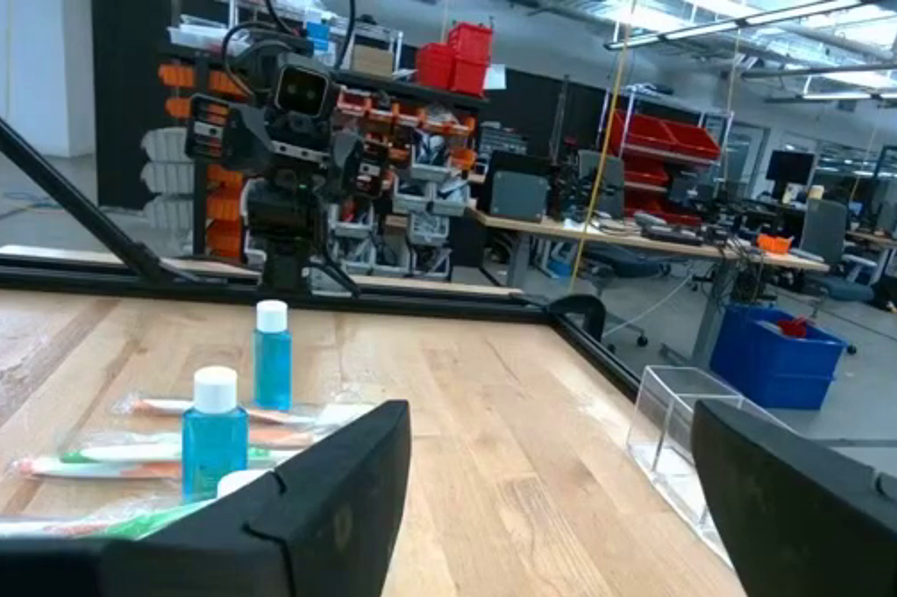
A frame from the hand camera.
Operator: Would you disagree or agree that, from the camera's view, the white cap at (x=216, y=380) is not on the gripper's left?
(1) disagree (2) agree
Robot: (1) disagree
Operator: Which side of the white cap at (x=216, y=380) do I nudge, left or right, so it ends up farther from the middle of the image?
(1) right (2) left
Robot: (1) right
